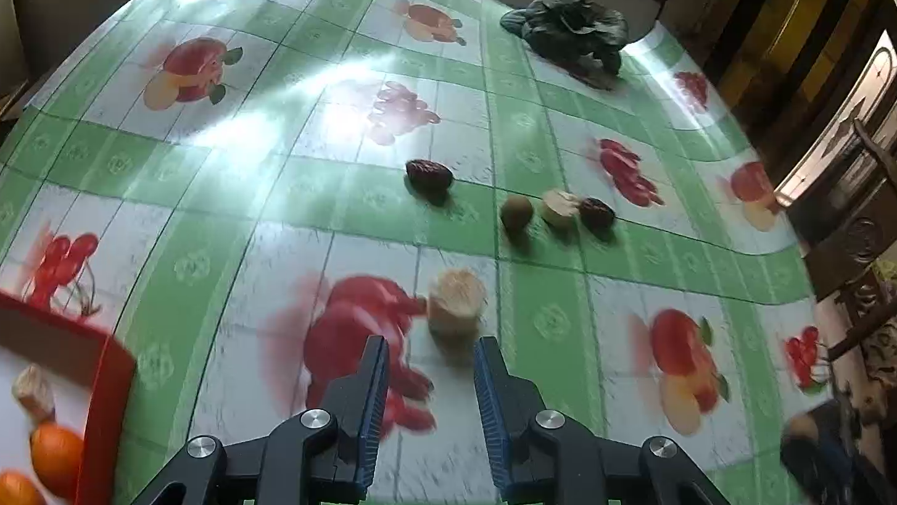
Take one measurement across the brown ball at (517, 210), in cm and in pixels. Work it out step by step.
Actual size ≈ 2.4 cm
Opposite edges: (505, 229), (526, 197)
Size in the image = √((526 - 505)² + (229 - 197)²) = 38 px
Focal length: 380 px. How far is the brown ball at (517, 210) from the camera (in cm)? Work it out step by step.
Distance from the camera = focal length · actual size / size in the image = 380 · 2.4 / 38 = 24.0 cm
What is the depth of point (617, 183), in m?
0.30
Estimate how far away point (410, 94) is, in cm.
30.7
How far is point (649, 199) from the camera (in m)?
0.30
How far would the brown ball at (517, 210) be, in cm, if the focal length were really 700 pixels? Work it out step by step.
Distance from the camera = focal length · actual size / size in the image = 700 · 2.4 / 38 = 44.2 cm
